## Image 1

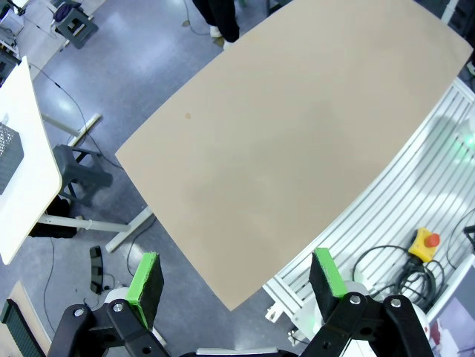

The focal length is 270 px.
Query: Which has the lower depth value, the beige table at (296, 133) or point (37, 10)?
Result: It looks like the beige table at (296, 133) is nearer.
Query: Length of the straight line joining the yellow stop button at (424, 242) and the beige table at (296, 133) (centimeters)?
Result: Looks like 47.8 centimeters.
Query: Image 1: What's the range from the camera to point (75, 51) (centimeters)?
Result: Estimated at 232.6 centimeters.
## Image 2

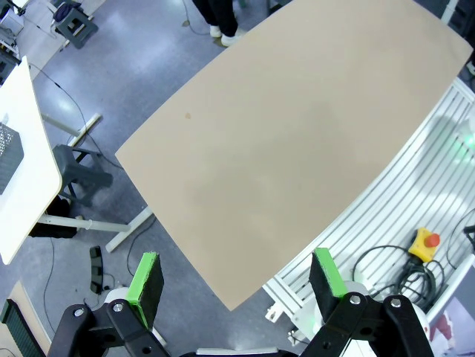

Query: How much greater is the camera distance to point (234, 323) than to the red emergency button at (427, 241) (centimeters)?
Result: My estimate is 89.4 centimeters.
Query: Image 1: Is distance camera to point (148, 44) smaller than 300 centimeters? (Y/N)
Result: Y
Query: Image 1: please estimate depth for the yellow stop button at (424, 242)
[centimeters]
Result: About 61.4 centimeters.
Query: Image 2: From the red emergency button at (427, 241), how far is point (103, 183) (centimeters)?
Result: approx 193.6 centimeters
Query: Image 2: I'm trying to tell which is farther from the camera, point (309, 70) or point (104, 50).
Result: Point (104, 50) is the farther one.
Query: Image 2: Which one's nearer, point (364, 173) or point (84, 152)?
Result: Should be point (364, 173).
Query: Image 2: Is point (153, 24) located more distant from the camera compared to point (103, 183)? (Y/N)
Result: Y
